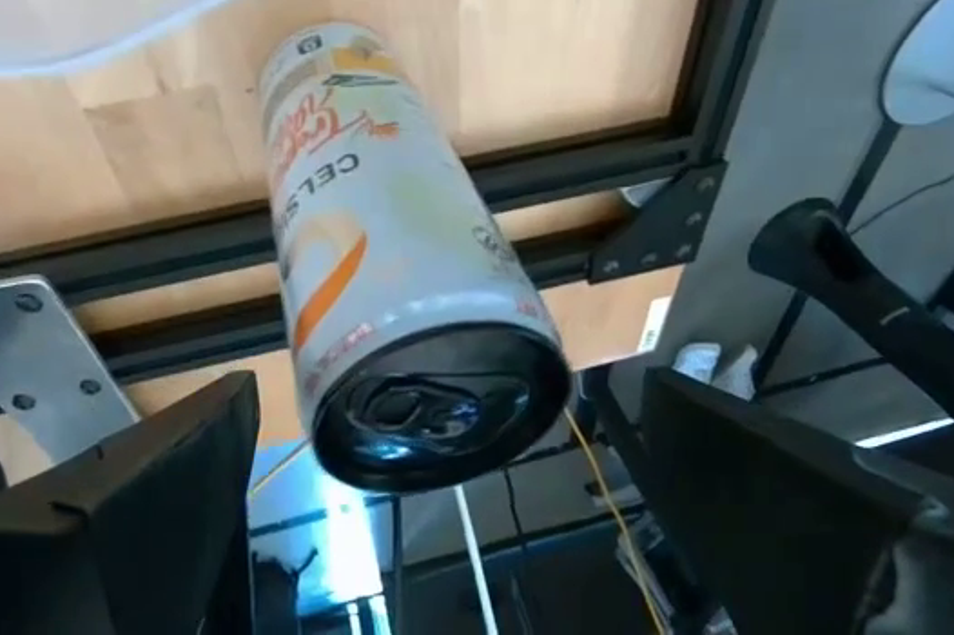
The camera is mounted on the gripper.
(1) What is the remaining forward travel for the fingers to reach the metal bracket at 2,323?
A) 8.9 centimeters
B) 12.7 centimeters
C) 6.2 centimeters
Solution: B
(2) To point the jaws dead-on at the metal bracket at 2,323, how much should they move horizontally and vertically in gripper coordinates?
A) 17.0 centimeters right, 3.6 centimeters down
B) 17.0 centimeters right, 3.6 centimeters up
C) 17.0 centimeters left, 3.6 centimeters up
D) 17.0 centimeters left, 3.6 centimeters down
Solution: D
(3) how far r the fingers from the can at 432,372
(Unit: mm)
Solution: 11 millimeters.
